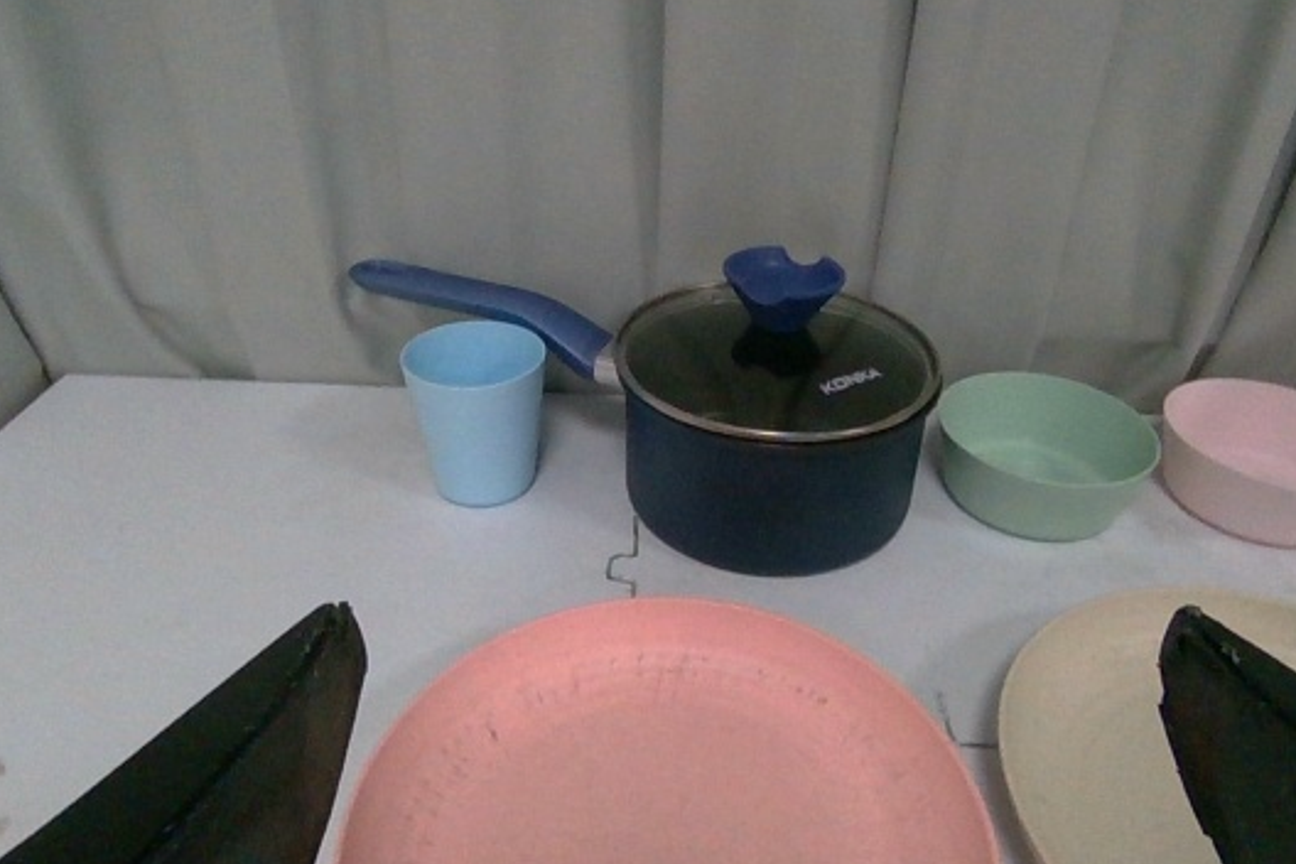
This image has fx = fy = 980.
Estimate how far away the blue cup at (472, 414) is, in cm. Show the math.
True size ≈ 10.2 cm
Edges: (472, 322), (472, 504)
Apparent size = 504 − 322 = 182 px
Depth = focal length × true size ÷ apparent size = 980 × 10.2 ÷ 182 = 54.9 cm
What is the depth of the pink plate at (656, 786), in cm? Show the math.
True size ≈ 22.5 cm
Edges: (359, 790), (975, 790)
Apparent size = 975 − 359 = 616 px
Depth = focal length × true size ÷ apparent size = 980 × 22.5 ÷ 616 = 35.8 cm
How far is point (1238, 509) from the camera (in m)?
0.53
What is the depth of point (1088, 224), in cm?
56.4
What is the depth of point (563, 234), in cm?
57.1
